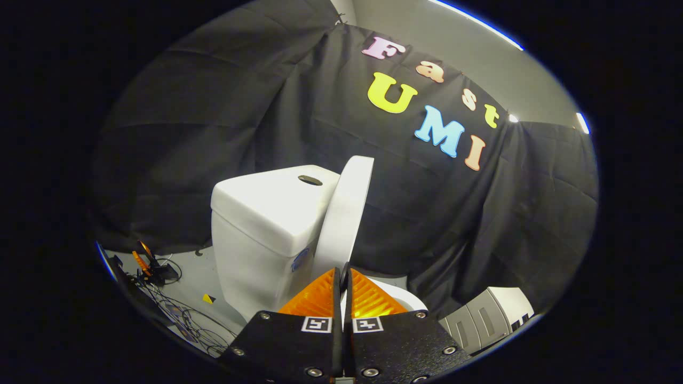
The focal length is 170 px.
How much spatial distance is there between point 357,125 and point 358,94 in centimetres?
24.0

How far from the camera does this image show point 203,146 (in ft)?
1.804

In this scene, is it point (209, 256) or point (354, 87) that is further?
point (354, 87)

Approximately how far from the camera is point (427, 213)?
3.555 ft

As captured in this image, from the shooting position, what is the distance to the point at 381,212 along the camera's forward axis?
1.059m

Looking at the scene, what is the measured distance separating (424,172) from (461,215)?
505 mm

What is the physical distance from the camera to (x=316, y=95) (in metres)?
0.841

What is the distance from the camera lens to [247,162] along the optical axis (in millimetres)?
871

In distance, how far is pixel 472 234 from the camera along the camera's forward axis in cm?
100.1

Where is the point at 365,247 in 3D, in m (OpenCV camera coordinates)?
(0.132, 0.372, 1.121)

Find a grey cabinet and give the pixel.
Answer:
[489, 318]

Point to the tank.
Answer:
(261, 229)

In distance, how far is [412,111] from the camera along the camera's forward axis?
3.063ft

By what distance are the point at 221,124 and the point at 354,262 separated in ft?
4.073

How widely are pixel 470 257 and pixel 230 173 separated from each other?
160.6cm

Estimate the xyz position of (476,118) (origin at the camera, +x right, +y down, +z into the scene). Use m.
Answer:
(1.057, -0.749, 0.971)

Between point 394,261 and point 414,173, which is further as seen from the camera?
point 394,261

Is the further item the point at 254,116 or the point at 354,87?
the point at 354,87

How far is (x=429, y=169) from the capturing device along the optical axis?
3.340 ft
